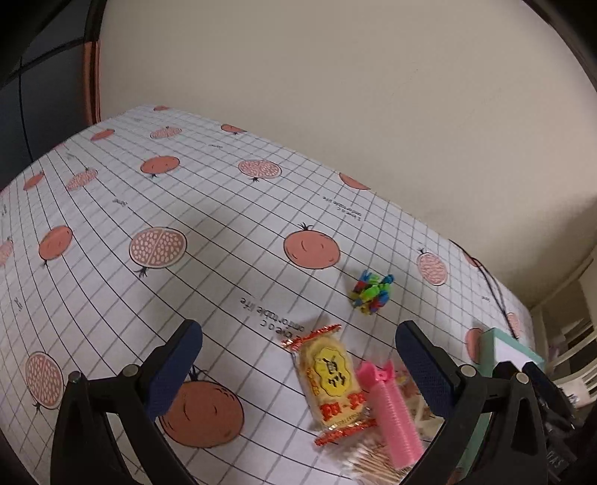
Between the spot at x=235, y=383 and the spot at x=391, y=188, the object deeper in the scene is the spot at x=391, y=188.
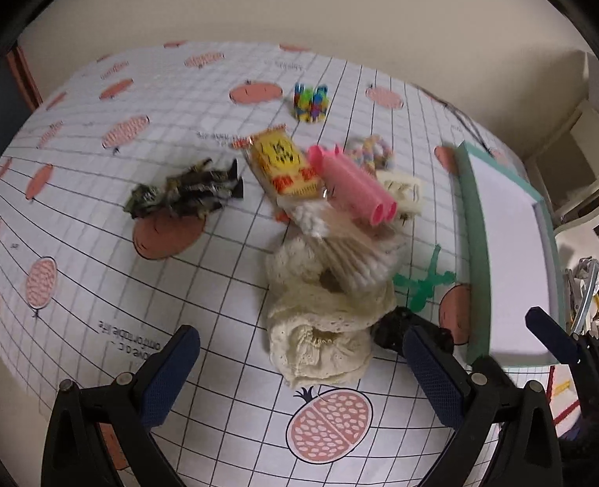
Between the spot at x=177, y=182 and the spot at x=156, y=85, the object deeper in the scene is the spot at x=156, y=85.
